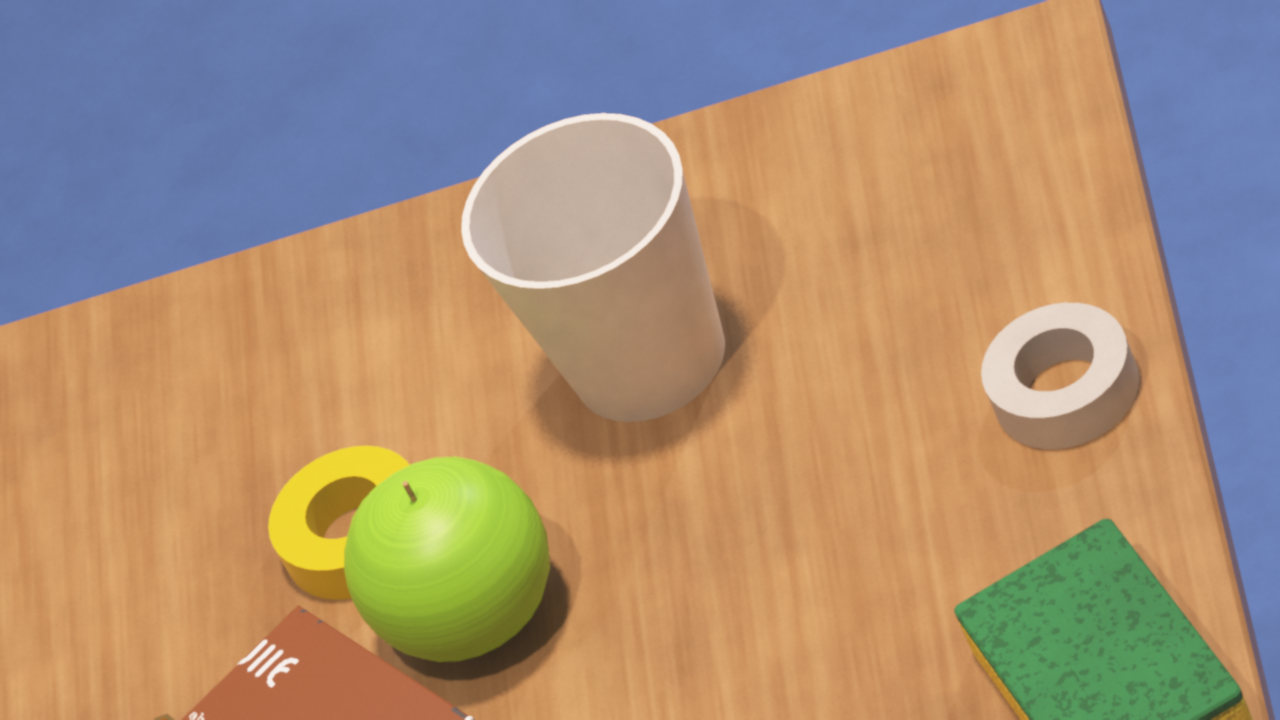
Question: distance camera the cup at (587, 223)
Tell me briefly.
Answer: 2.14 meters or so.

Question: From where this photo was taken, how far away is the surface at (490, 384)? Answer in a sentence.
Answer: Its depth is about 2.17 meters.

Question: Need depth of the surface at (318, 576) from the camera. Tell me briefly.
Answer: 2.11 meters or so.

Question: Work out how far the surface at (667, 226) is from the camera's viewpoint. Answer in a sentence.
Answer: It's about 2.06 meters away.

